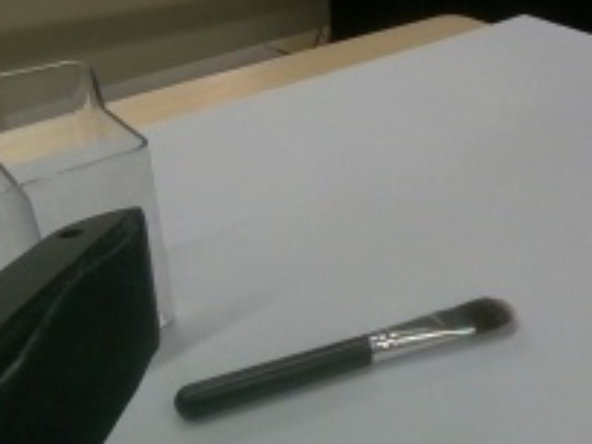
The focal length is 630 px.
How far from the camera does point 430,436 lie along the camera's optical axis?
8.88 inches

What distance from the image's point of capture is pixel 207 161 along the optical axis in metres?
0.399

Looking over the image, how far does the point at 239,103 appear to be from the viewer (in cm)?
46.9

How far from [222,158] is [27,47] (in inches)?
48.03

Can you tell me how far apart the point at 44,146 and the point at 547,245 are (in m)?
0.238

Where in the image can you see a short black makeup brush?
(346, 355)

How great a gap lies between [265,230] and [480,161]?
149 mm

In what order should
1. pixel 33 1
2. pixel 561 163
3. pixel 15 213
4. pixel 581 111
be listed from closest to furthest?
pixel 15 213
pixel 561 163
pixel 581 111
pixel 33 1

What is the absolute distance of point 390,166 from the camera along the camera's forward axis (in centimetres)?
38.6

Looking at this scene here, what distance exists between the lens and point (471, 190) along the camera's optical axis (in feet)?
1.185

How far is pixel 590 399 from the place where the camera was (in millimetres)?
233

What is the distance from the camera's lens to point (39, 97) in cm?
25.8

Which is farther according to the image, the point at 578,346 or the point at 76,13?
the point at 76,13

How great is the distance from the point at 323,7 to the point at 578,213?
67.26 inches

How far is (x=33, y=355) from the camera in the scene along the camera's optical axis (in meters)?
0.069

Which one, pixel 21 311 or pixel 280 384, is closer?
pixel 21 311

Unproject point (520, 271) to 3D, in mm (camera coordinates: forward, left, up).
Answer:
(298, -110, -24)

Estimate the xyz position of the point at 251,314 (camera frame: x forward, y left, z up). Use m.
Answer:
(0.283, 0.018, -0.040)
